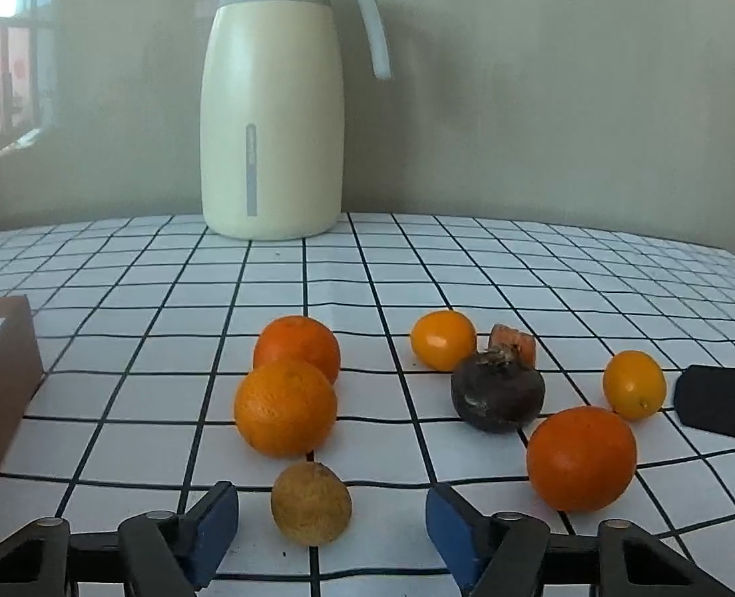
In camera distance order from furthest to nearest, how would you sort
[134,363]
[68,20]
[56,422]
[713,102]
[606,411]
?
[713,102]
[68,20]
[134,363]
[56,422]
[606,411]

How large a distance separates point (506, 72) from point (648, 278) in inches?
10.94

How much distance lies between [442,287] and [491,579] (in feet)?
0.96

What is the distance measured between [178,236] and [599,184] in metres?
0.50

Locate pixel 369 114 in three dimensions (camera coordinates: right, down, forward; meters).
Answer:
(0.005, -0.204, 0.525)

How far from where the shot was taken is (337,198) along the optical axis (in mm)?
458

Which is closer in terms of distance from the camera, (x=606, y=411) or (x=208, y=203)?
(x=606, y=411)

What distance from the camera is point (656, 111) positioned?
55.0 centimetres

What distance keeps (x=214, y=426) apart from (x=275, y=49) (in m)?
0.31

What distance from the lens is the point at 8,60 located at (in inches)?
17.02

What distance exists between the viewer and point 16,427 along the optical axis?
0.18 m

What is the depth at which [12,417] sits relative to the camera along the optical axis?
0.18 meters

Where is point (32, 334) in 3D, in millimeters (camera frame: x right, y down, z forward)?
(-166, 12, 208)

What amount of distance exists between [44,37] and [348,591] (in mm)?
623

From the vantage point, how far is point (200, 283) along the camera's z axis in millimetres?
338

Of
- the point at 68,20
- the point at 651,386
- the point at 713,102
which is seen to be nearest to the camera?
the point at 651,386

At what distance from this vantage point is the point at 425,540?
151mm

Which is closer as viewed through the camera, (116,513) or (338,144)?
(116,513)

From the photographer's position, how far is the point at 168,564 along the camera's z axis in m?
0.07

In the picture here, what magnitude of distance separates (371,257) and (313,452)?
0.771 feet

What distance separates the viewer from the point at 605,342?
29.8 centimetres

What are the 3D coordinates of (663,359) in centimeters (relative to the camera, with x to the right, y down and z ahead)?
(19.6, 3.3, 28.5)

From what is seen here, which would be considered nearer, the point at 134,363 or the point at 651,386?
the point at 651,386
